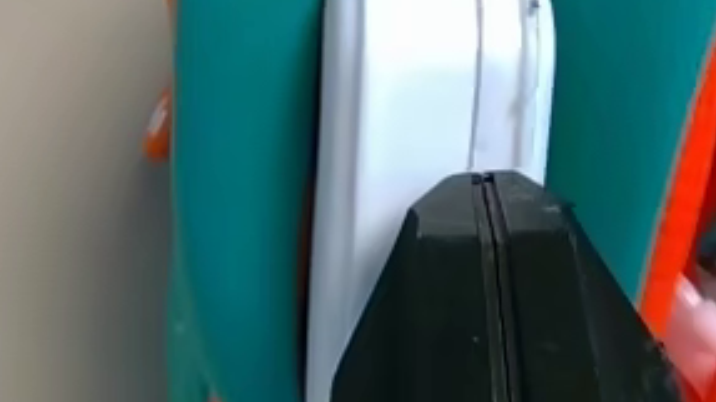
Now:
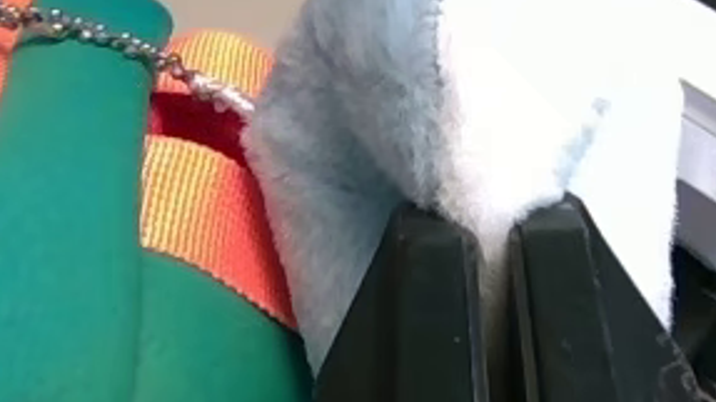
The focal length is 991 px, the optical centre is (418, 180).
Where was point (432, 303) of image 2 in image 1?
on the gripper
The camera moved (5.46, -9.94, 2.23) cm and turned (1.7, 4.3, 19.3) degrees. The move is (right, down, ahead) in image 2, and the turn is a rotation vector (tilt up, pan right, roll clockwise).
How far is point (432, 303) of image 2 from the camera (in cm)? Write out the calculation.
Same point in image 1: it moves with the camera, so can't triangulate
Estimated depth ≈ 9.2 cm
